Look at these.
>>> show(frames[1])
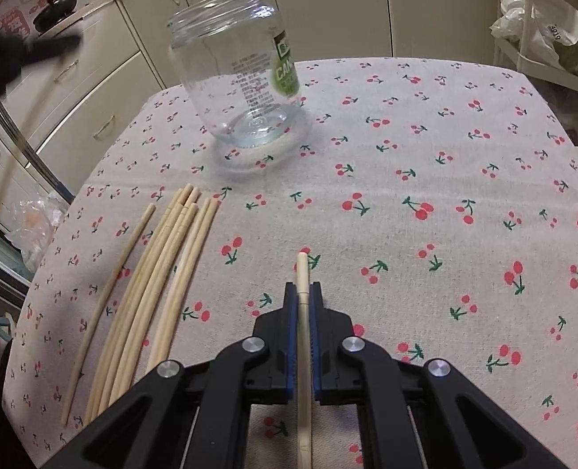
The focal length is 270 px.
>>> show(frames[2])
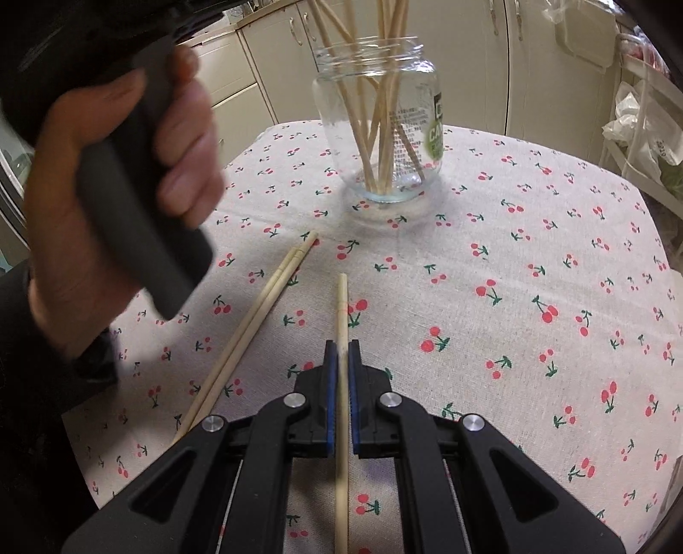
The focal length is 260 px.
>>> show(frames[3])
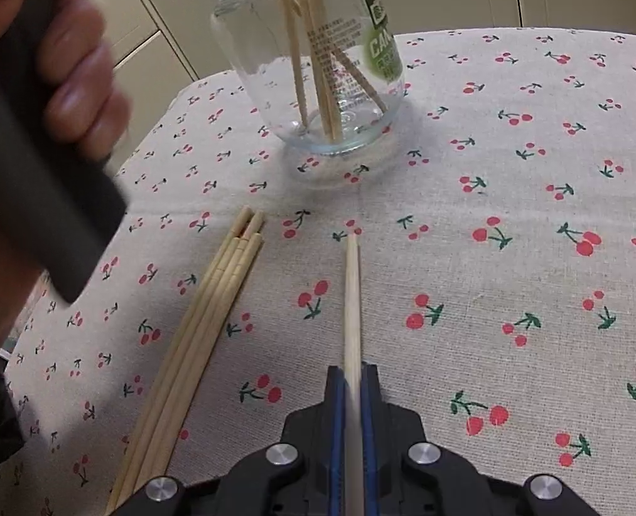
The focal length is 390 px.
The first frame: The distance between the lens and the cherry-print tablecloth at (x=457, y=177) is 14.3 centimetres.
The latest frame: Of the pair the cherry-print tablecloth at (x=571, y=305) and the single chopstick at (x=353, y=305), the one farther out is the single chopstick.
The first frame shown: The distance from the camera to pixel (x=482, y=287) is 10.6 centimetres.
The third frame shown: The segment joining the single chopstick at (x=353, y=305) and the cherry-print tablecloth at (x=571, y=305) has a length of 8.1 centimetres.
